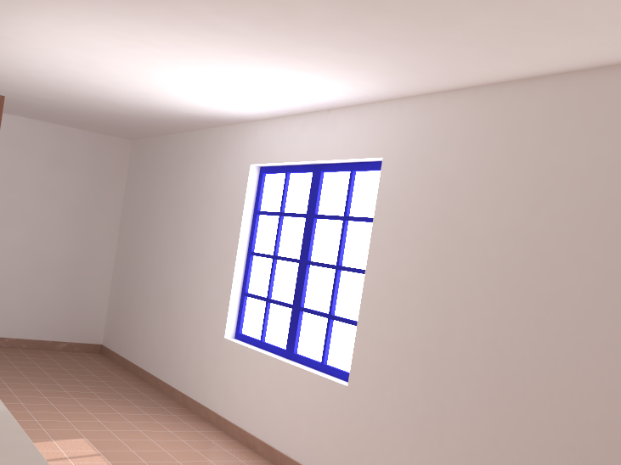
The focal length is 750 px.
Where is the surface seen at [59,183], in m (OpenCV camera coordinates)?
(-2.78, -0.54, 8.24)

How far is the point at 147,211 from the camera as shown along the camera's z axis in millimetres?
7942

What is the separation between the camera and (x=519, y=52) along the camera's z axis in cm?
342

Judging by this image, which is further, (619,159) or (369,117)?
(369,117)

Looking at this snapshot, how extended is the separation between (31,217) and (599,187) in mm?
6369

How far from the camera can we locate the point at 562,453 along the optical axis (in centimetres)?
333

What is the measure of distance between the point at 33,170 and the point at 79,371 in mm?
2305

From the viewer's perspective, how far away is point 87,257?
844 centimetres

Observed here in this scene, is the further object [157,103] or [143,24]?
[157,103]

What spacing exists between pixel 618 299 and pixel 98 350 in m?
6.60

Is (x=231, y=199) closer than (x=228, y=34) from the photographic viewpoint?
No

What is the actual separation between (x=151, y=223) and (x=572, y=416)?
5.35m

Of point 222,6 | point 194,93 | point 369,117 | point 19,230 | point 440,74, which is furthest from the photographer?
point 19,230

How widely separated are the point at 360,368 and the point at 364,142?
1440 mm

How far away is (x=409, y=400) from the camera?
419cm

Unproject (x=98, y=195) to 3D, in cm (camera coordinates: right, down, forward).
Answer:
(-242, -42, 848)

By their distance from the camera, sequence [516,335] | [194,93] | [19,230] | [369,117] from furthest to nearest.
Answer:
[19,230], [194,93], [369,117], [516,335]

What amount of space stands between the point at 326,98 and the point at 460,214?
1328 millimetres

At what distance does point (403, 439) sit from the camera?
13.7 ft

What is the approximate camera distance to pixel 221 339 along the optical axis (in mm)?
6135

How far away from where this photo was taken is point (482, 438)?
371 cm

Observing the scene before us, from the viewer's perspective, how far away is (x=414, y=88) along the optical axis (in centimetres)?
434

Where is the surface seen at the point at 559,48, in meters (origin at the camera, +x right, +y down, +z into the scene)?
(1.05, -0.78, 3.30)
